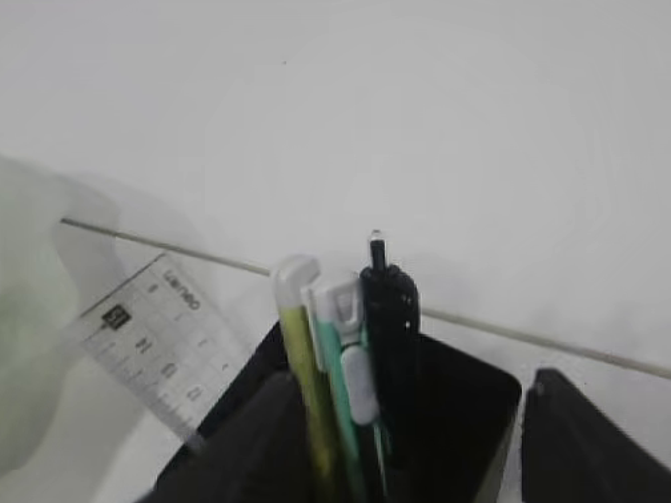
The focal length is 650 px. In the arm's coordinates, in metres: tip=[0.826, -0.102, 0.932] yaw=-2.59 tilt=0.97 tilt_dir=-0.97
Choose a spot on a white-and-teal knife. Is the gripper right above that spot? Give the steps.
White-and-teal knife: pixel (344, 357)
Where the gripper would land: (423, 483)
Gap right in the picture ≈ -0.021 m
Gap up in the picture ≈ 0.031 m
Picture right, in the arm's axes = (cos(yaw), sin(yaw)) = (cos(-2.59), sin(-2.59)) = (-0.852, -0.524)
Picture up, in the arm's axes = (-sin(yaw), cos(yaw)) = (0.524, -0.852)
Move = gap right × picture right + gap up × picture up = -0.021 × (-0.852, -0.524) + 0.031 × (0.524, -0.852) = (0.034, -0.015) m
Goal = tip + move = (0.826, -0.102) + (0.034, -0.015) = (0.860, -0.117) m
Length of the move = √(0.034² + (-0.015)²) = 0.037 m
Lined up (within 0.02 m)? 0.037 ≥ 0.02, so no
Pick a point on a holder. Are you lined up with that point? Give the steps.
Holder: pixel (455, 490)
Where the gripper would land: (423, 483)
Gap right in the picture ≈ 0.009 m
Gap up in the picture ≈ -0.002 m
Picture right, in the arm's axes = (cos(yaw), sin(yaw)) = (cos(-2.59), sin(-2.59)) = (-0.852, -0.524)
Picture up, in the arm's axes = (-sin(yaw), cos(yaw)) = (0.524, -0.852)
Move = gap right × picture right + gap up × picture up = 0.009 × (-0.852, -0.524) + (-0.002) × (0.524, -0.852) = (-0.009, -0.003) m
Goal = tip + move = (0.826, -0.102) + (-0.009, -0.003) = (0.817, -0.105) m
Length of the move = √((-0.009)² + (-0.003)²) = 0.009 m
Lined up (within 0.02 m)? 0.009 < 0.02, so yes
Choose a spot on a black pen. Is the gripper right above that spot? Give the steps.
Black pen: pixel (392, 318)
Where the gripper would land: (423, 483)
Gap right in the picture ≈ -0.007 m
Gap up in the picture ≈ 0.037 m
Picture right, in the arm's axes = (cos(yaw), sin(yaw)) = (cos(-2.59), sin(-2.59)) = (-0.852, -0.524)
Picture up, in the arm's axes = (-sin(yaw), cos(yaw)) = (0.524, -0.852)
Move = gap right × picture right + gap up × picture up = -0.007 × (-0.852, -0.524) + 0.037 × (0.524, -0.852) = (0.025, -0.028) m
Goal = tip + move = (0.826, -0.102) + (0.025, -0.028) = (0.851, -0.130) m
Length of the move = √(0.025² + (-0.028)²) = 0.038 m
Lined up (within 0.02 m)? 0.038 ≥ 0.02, so no
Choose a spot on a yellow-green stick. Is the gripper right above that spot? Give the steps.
Yellow-green stick: pixel (300, 357)
Where the gripper would land: (423, 483)
Gap right in the picture ≈ -0.035 m
Gap up in the picture ≈ 0.032 m
Picture right, in the arm's axes = (cos(yaw), sin(yaw)) = (cos(-2.59), sin(-2.59)) = (-0.852, -0.524)
Picture up, in the arm's axes = (-sin(yaw), cos(yaw)) = (0.524, -0.852)
Move = gap right × picture right + gap up × picture up = -0.035 × (-0.852, -0.524) + 0.032 × (0.524, -0.852) = (0.047, -0.009) m
Goal = tip + move = (0.826, -0.102) + (0.047, -0.009) = (0.873, -0.111) m
Length of the move = √(0.047² + (-0.009)²) = 0.048 m
Lined up (within 0.02 m)? 0.048 ≥ 0.02, so no
